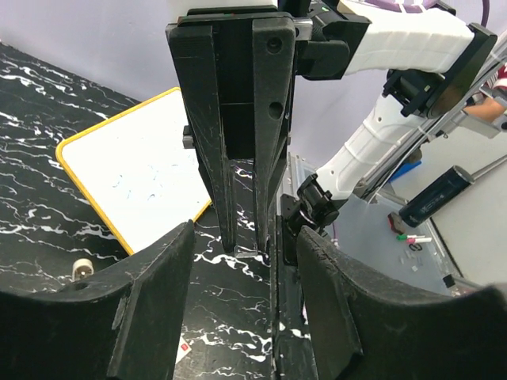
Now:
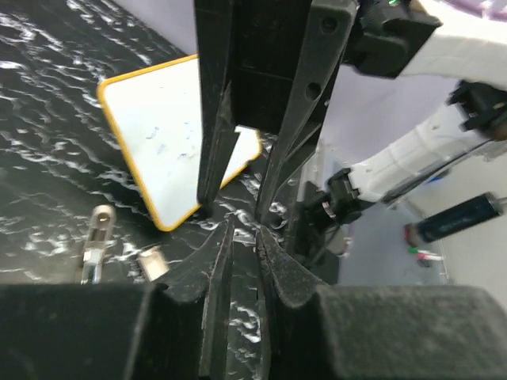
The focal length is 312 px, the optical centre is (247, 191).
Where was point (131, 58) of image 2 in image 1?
[89, 118]
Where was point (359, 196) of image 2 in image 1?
[332, 197]
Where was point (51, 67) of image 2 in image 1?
[14, 142]
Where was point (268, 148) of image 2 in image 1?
[240, 172]
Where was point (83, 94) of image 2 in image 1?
[49, 160]
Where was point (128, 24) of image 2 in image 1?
[82, 87]
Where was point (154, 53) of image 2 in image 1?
[110, 108]
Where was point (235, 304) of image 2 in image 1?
[234, 327]
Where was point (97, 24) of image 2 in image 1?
[52, 94]
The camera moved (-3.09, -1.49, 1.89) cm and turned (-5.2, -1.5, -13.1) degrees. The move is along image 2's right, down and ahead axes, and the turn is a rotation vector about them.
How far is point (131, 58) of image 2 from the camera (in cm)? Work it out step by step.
In image 1: (89, 118)
Lens distortion: small
Corrected for the turn = (89, 118) rotated by (5.2, 1.5, 13.1) degrees = (119, 55)
Shift in x = 119 − 131 = -12 px
Pixels from centre = 119 − 247 = -128 px
Depth = (focal length × move right − pixels from centre × move ahead) ÷ shift = (312 × (-3.09) − (-128) × 1.89) ÷ (-12) = (-964.08 − (-241.92)) ÷ (-12) = -722.16 ÷ (-12) = 60.2 cm
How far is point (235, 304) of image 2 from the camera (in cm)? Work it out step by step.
In image 1: (234, 327)
Lens distortion: small
Corrected for the turn = (234, 327) rotated by (5.2, 1.5, 13.1) degrees = (216, 289)
Shift in x = 216 − 235 = -19 px
Pixels from centre = 216 − 247 = -31 px
Depth = (focal length × move right − pixels from centre × move ahead) ÷ shift = (312 × (-3.09) − (-31) × 1.89) ÷ (-19) = (-964.08 − (-58.59)) ÷ (-19) = -905.49 ÷ (-19) = 47.7 cm
